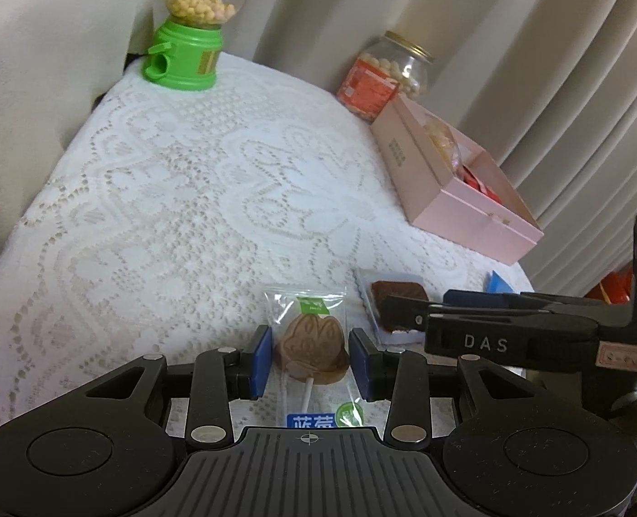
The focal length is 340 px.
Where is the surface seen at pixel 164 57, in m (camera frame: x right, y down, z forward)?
(-0.151, -0.197, 0.269)

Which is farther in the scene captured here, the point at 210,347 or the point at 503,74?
the point at 503,74

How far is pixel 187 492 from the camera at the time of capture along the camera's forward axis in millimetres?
45

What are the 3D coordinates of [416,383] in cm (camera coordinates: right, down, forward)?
(2.5, 3.2, 8.1)

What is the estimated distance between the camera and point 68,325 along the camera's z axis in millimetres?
122

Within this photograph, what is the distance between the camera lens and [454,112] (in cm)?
55.6

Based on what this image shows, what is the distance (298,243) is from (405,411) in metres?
0.176

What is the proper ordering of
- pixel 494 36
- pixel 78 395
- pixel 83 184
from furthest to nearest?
pixel 494 36
pixel 83 184
pixel 78 395

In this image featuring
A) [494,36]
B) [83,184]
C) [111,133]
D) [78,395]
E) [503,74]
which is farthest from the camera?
[503,74]

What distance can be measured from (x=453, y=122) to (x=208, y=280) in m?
0.568

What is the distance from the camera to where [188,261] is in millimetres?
180

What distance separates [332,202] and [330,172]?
4.6 cm

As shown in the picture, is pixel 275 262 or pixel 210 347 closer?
pixel 210 347

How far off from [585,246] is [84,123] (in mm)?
1114

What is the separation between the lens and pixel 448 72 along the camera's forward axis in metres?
0.487

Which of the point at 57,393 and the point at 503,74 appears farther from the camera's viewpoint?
the point at 503,74

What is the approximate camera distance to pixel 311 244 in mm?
242

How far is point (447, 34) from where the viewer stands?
0.437 meters

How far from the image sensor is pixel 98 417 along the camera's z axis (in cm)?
5.8

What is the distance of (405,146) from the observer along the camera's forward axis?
0.369m

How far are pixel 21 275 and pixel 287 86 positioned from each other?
0.387 m

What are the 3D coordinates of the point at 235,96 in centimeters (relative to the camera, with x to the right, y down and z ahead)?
(-8.7, -17.0, 32.4)

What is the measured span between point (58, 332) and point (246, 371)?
0.318 ft
